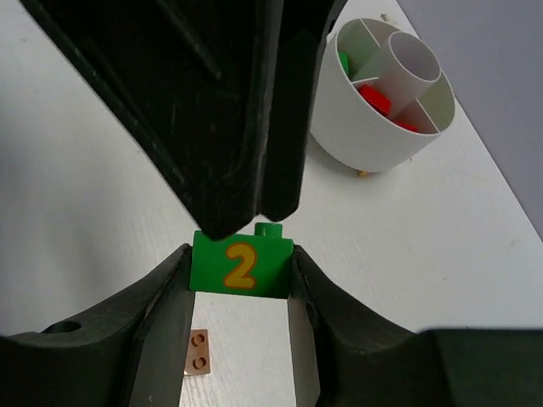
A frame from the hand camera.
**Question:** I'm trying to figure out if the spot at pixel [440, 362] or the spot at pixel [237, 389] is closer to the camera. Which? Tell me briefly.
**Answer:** The spot at pixel [440, 362], by the look of it.

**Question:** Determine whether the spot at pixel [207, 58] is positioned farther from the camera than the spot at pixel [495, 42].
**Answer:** No.

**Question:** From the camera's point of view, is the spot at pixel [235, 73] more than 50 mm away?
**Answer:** Yes.

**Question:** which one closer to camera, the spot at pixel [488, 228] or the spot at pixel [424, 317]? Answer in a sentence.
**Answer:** That would be the spot at pixel [424, 317].

